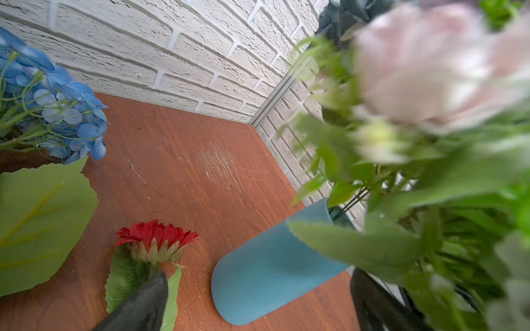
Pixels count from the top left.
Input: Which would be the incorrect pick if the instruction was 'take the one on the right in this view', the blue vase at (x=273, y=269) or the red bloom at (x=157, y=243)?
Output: the red bloom
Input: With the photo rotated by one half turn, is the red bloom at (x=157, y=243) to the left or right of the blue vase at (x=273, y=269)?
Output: right
